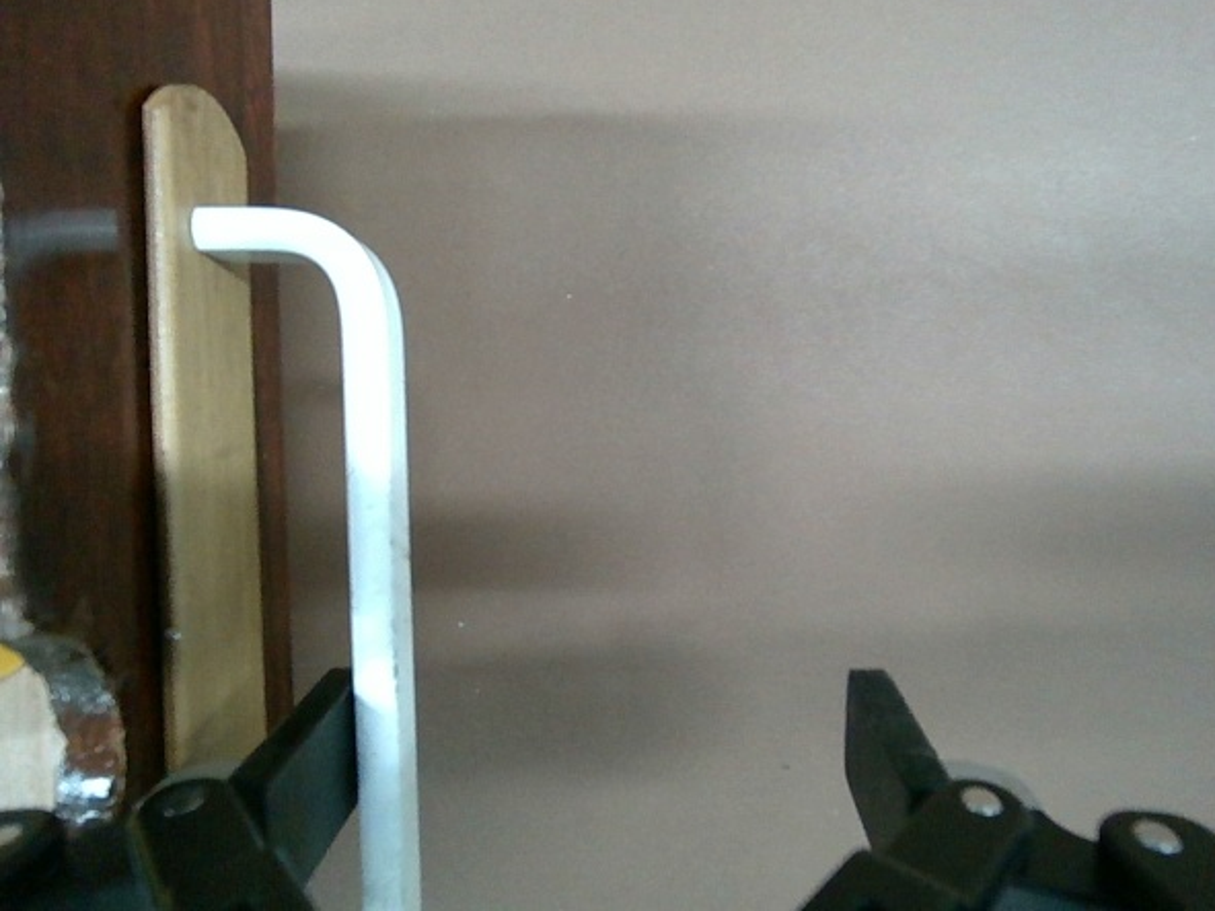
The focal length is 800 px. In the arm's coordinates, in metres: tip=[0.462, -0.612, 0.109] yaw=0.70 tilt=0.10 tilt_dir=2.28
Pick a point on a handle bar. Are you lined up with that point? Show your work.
Handle bar: at (381, 541)
Where the gripper would land: (636, 605)
Error right in the picture ≈ -0.036 m
Error up in the picture ≈ 0.043 m
Picture right, in the arm's axes = (cos(yaw), sin(yaw)) = (cos(0.70), sin(0.70)) = (0.765, 0.644)
Picture up, in the arm's axes = (-sin(yaw), cos(yaw)) = (-0.644, 0.765)
Move = error right × picture right + error up × picture up = -0.036 × (0.765, 0.644) + 0.043 × (-0.644, 0.765) = (-0.055, 0.010) m
Goal = tip + move = (0.462, -0.612) + (-0.055, 0.010) = (0.407, -0.602) m
Length of the move = √((-0.055)² + 0.010²) = 0.056 m
Lined up (within 0.02 m)? 0.056 ≥ 0.02, so no
